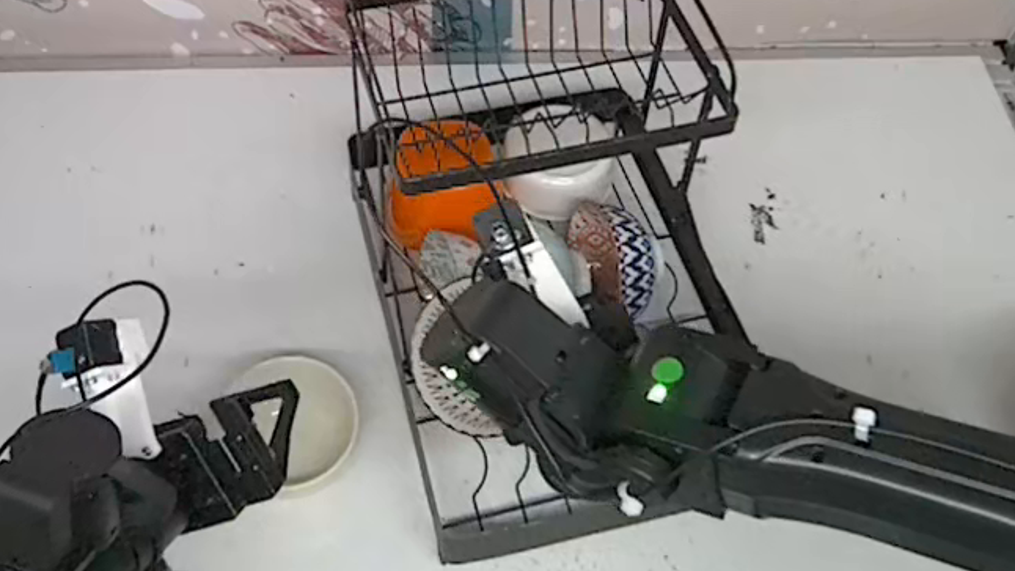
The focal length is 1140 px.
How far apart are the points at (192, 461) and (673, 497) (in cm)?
29.5
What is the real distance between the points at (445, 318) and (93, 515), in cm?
21.2
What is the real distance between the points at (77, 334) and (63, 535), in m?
0.149
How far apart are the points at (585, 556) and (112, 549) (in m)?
0.411
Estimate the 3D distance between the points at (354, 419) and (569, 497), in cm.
31.6
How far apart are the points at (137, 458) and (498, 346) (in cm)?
26.1
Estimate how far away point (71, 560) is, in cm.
59.4
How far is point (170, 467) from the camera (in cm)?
69.4
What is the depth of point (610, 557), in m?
0.888
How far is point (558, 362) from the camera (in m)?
0.588
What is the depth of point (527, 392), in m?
0.590
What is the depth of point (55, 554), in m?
0.581
